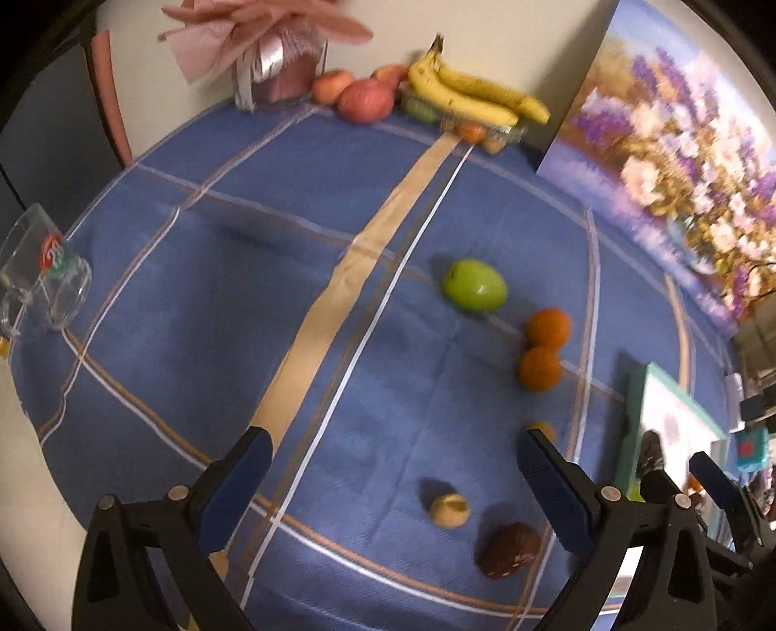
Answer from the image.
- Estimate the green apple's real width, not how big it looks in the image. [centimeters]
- I'd estimate 4.9 cm.
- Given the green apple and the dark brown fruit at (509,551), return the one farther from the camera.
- Probably the green apple.
